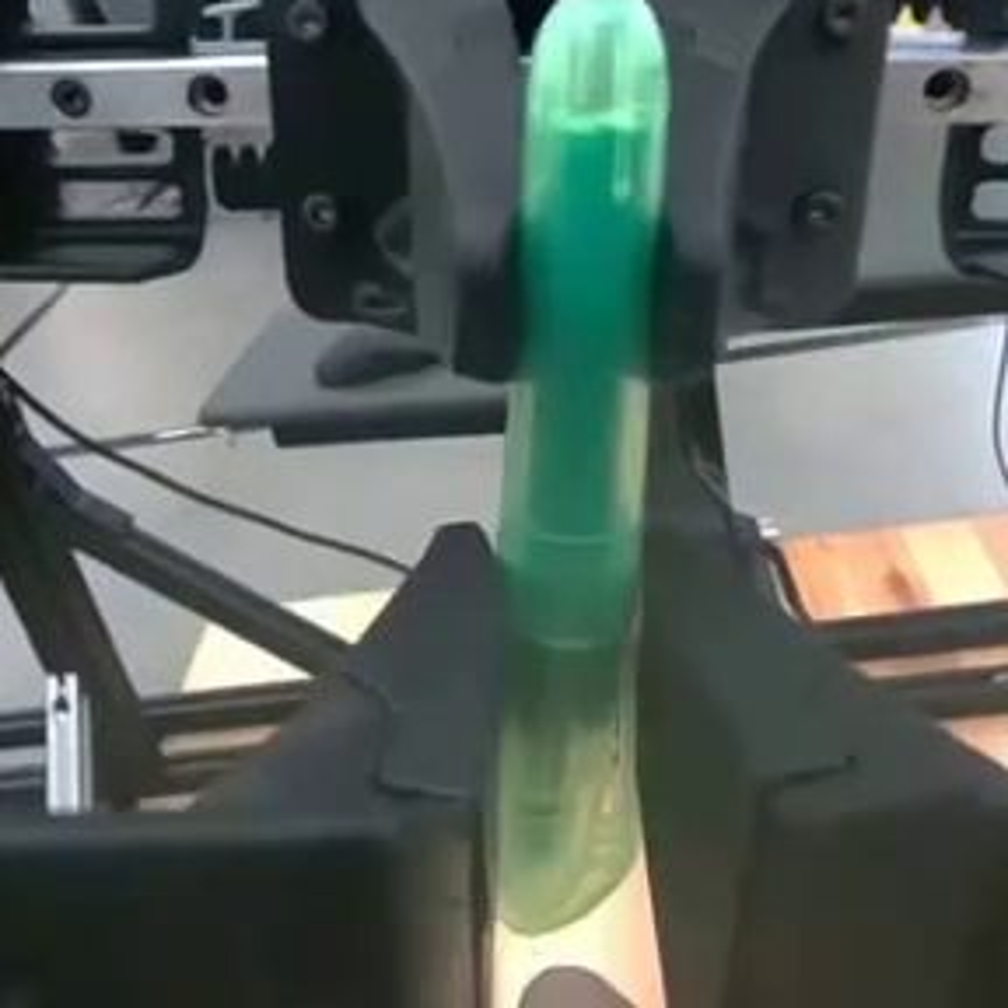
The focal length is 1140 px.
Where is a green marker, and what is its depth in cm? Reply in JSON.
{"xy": [568, 820], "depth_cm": 9.4}
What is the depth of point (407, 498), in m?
2.527
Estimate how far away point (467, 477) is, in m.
2.555
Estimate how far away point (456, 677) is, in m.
0.073
